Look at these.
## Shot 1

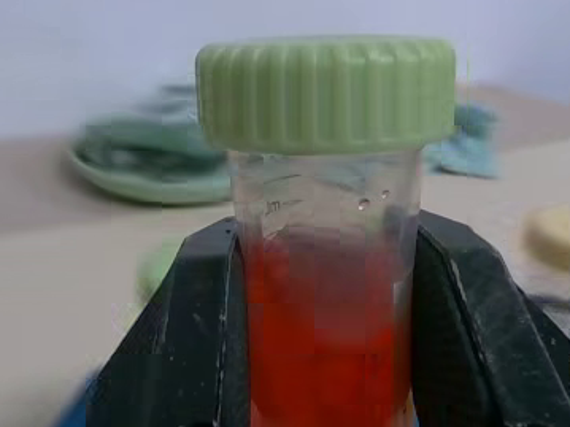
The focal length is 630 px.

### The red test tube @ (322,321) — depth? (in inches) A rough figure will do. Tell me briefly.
Looks like 3 inches.

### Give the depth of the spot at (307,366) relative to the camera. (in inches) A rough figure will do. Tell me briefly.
Close to 3 inches.

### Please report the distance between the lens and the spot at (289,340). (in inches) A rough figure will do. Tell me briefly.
I'd say 3 inches.

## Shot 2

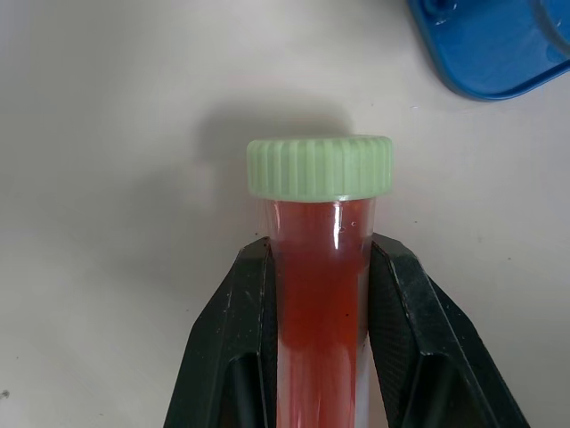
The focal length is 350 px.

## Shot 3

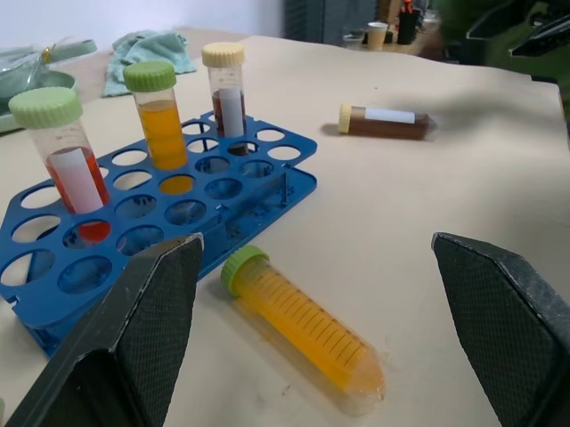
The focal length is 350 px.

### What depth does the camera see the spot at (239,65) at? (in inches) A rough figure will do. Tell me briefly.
About 11 inches.

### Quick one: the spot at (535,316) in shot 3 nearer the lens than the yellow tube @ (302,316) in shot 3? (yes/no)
yes

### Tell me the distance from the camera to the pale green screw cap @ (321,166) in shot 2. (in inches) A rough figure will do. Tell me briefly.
Close to 3 inches.

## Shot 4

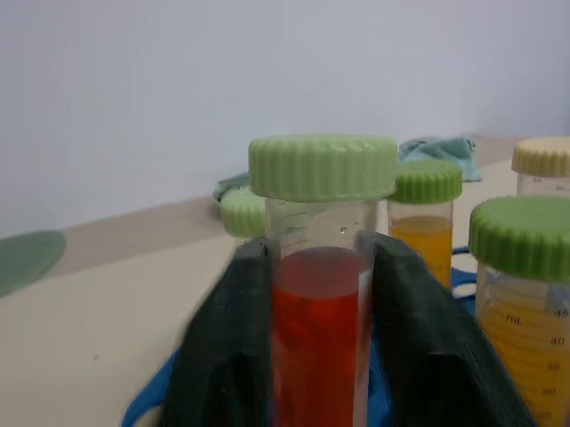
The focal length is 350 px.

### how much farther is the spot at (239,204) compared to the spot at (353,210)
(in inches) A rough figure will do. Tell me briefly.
About 2 inches further away.

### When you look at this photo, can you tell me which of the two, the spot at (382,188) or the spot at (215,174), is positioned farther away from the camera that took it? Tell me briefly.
The spot at (215,174), I'd say.

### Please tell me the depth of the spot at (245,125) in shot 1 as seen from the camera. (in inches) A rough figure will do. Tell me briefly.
About 3 inches from the camera.

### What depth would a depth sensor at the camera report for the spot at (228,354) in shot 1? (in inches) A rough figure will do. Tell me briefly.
Estimated at 3 inches.

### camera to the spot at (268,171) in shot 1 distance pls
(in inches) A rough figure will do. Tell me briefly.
Roughly 3 inches.

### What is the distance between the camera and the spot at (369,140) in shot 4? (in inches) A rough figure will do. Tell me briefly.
It's 3 inches away.

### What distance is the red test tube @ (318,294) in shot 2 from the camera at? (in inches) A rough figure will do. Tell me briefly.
The depth is 3 inches.

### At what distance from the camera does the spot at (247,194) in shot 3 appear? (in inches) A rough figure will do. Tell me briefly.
Looks like 10 inches.

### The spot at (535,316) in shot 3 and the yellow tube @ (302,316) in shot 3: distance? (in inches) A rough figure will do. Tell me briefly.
6 inches

